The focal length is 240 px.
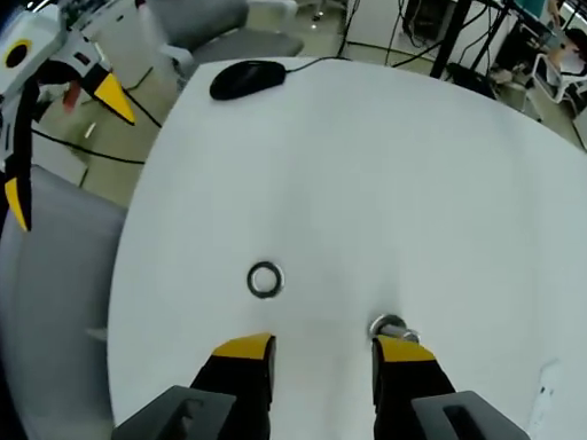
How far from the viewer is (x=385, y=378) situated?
2.67 inches

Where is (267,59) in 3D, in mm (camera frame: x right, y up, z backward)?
(-47, 261, -331)

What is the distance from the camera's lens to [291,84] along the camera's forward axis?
0.995ft

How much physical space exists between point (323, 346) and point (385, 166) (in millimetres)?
195

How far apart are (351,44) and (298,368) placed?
1.89 meters

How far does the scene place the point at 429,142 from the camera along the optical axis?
258 mm

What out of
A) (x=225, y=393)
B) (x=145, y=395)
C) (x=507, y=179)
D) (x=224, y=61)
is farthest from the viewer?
(x=224, y=61)

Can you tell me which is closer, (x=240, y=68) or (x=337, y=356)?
(x=337, y=356)

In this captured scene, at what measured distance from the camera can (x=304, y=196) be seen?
0.800ft

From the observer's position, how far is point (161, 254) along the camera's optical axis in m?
0.24

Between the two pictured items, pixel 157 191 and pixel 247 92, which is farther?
pixel 247 92

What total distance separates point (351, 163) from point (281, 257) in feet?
0.41

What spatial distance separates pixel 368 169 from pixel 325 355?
19.3 cm

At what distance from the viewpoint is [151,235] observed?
24.5 centimetres

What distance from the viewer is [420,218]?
227mm

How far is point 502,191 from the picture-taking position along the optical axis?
23.0cm

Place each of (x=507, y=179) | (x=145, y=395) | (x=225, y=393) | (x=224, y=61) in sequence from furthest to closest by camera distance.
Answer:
(x=224, y=61) → (x=507, y=179) → (x=145, y=395) → (x=225, y=393)

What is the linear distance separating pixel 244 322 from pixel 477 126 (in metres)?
0.40

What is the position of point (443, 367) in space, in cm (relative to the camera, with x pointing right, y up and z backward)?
(14.5, -14.5, -17.4)

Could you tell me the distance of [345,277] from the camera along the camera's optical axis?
21.4 cm

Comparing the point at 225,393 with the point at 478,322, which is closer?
the point at 225,393

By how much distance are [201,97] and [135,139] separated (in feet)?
4.20

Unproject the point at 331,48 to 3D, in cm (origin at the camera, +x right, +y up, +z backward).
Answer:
(23.6, 119.2, -136.9)
